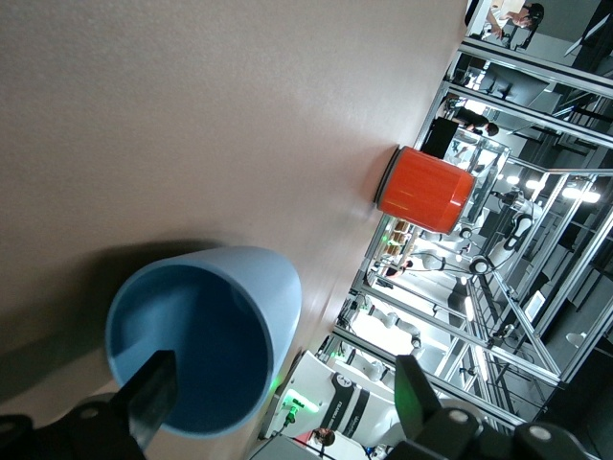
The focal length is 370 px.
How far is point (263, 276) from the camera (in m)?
0.17
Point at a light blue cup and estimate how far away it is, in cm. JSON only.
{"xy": [222, 307], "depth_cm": 22.2}
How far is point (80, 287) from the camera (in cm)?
14.0
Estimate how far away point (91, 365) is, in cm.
16.6
